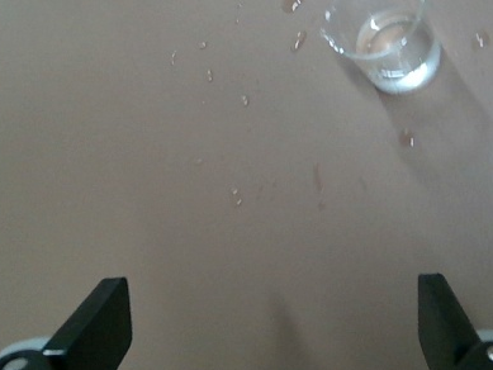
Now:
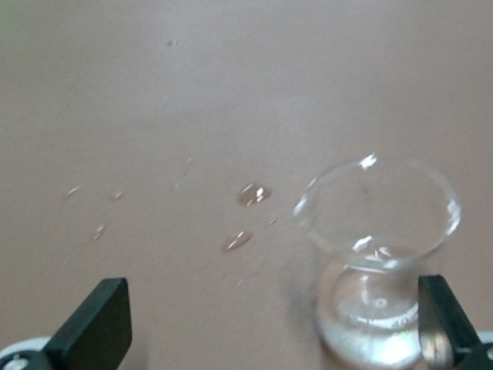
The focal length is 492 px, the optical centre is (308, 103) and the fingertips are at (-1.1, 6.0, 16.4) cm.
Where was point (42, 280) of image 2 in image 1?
[199, 119]
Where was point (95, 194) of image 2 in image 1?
[189, 50]
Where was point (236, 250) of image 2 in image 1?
[301, 47]
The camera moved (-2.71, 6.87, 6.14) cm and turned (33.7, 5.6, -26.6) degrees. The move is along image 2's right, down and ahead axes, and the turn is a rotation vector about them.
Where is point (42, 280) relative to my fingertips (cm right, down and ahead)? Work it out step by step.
Match in image 1: (199, 119)
Lens distortion: small
With the camera's turn undone = (199, 119) rotated by (-33.7, -5.6, 26.6) degrees = (51, 364)
Disparity in y = 364 − 280 = 84 px
Pixels from centre = 364 − 103 = 261 px
Depth = (focal length × move down − pixels from centre × move ahead) ÷ disparity = (492 × 6.87 − 261 × 6.14) ÷ 84 = (3380.04 − 1602.54) ÷ 84 = 1777.5 ÷ 84 = 21.2 cm
Right of the camera ≈ -11.6 cm
Down from the camera ≈ 7.7 cm
From the fingertips = (right, down, depth) − fingertips = (-11.6, 7.7, 21.2) − (-1.1, 6.0, 16.4) = (-10.5, 1.7, 4.8) cm
Between the fingers? no
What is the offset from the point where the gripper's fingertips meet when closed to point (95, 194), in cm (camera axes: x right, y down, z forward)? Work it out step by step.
Match in image 1: (189, 50)
Lens distortion: small
With the camera's turn undone = (189, 50) rotated by (-33.7, -5.6, 26.6) degrees = (94, 280)
Disparity in y = 280 − 194 = 86 px
Pixels from centre = 280 − 103 = 177 px
Depth = (focal length × move down − pixels from centre × move ahead) ÷ disparity = (492 × 6.87 − 177 × 6.14) ÷ 86 = (3380.04 − 1086.78) ÷ 86 = 2293.26 ÷ 86 = 26.7 cm
Right of the camera = (x − centre x) × depth ÷ focal length = (95 − 308) × 26.7 ÷ 492 = -11.6 cm
Down from the camera = (y − centre y) × depth ÷ focal length = (194 − 103) × 26.7 ÷ 492 = 4.9 cm
From the fingertips = (right, down, depth) − fingertips = (-11.6, 4.9, 26.7) − (-1.1, 6.0, 16.4) = (-10.5, -1.1, 10.3) cm
Between the fingers? no
